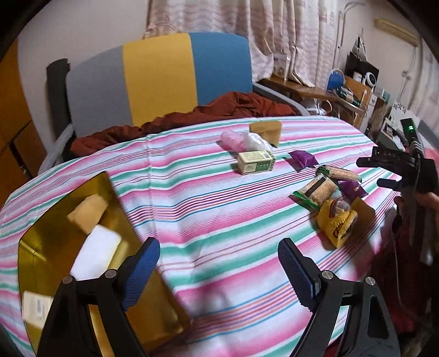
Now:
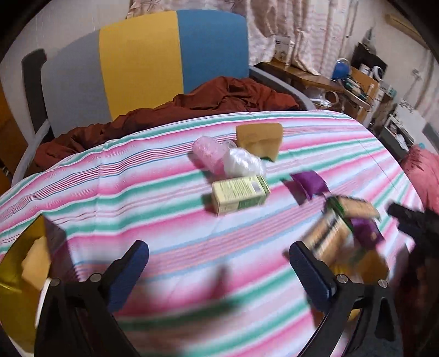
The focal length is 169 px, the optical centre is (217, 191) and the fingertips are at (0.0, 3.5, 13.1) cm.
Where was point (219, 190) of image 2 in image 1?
[243, 156]
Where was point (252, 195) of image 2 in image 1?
[265, 159]
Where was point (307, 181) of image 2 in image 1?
[301, 155]
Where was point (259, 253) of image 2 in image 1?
[272, 195]
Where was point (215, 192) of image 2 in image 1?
[241, 157]
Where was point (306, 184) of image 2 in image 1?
[301, 157]
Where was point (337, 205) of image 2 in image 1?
[324, 170]
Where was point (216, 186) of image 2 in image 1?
[241, 154]
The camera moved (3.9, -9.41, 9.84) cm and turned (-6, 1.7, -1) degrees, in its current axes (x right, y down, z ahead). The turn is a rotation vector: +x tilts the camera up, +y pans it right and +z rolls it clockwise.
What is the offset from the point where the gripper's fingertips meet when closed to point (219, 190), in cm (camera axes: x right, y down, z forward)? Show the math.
Match in image 1: (243, 156)
Lens distortion: small
Without the rotation = (243, 156) rotated by (6, -1.7, 1) degrees = (239, 138)
Disparity in y = 138 − 190 = -52 px
Pixels from centre = 138 − 191 = -53 px
Depth = (focal length × move down − pixels from centre × move ahead) / disparity = (169 × (-9.41) − (-53) × 9.84) / (-52) = (-1590.29 − (-521.52)) / (-52) = -1068.77 / (-52) = 20.6 cm
Right of the camera = (x − centre x) × depth / focal length = (219 − 217) × 20.6 / 169 = 0.2 cm
Down from the camera = (y − centre y) × depth / focal length = (190 − 191) × 20.6 / 169 = -0.1 cm
From the fingertips = (right, down, depth) − fingertips = (0.2, -0.1, 20.6) − (0.0, 3.5, 13.1) = (0.2, -3.6, 7.5) cm
Would the fingertips close on that exact spot? no
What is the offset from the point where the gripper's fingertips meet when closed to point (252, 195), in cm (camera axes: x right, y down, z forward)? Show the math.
Match in image 1: (265, 159)
Lens distortion: small
Without the rotation = (265, 159) rotated by (6, -1.7, 1) degrees = (261, 141)
Disparity in y = 141 − 195 = -54 px
Pixels from centre = 141 − 191 = -50 px
Depth = (focal length × move down − pixels from centre × move ahead) / disparity = (169 × (-9.41) − (-50) × 9.84) / (-54) = (-1590.29 − (-492)) / (-54) = -1098.29 / (-54) = 20.3 cm
Right of the camera = (x − centre x) × depth / focal length = (252 − 217) × 20.3 / 169 = 4.2 cm
Down from the camera = (y − centre y) × depth / focal length = (195 − 191) × 20.3 / 169 = 0.5 cm
From the fingertips = (right, down, depth) − fingertips = (4.2, 0.5, 20.3) − (0.0, 3.5, 13.1) = (4.2, -3.0, 7.2) cm
Would the fingertips close on that exact spot? no
